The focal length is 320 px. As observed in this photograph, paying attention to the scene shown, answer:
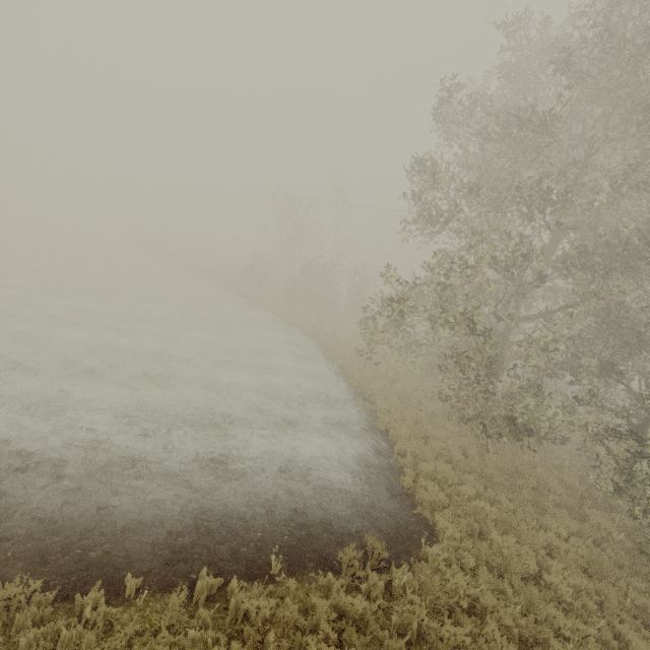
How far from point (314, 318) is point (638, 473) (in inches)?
854

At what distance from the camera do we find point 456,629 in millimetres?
5395

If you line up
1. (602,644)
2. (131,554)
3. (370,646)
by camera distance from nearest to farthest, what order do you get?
(370,646) → (131,554) → (602,644)

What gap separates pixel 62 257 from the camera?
91.6ft

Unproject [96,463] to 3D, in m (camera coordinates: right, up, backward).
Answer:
(-5.43, -3.30, -7.75)

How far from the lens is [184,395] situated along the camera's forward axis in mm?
11844

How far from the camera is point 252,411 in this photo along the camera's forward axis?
1194 cm

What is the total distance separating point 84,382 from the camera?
11.0m

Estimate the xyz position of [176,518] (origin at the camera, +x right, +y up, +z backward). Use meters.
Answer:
(-3.14, -4.08, -6.86)

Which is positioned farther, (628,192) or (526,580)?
(628,192)

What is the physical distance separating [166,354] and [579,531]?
1641 cm

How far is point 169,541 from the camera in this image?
632 centimetres

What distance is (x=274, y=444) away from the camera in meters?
10.3

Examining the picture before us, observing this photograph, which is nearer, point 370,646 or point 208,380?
point 370,646

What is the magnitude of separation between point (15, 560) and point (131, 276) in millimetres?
26676

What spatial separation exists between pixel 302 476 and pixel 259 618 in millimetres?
3957

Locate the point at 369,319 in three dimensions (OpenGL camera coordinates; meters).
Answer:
(2.05, 0.26, -15.07)

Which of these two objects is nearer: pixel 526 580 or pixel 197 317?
pixel 526 580

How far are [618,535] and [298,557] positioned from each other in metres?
9.37

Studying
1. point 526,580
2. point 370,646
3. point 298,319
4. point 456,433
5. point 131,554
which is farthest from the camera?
point 298,319

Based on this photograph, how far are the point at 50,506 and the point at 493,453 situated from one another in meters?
14.0

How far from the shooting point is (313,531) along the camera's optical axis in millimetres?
7414

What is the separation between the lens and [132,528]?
6.39 metres
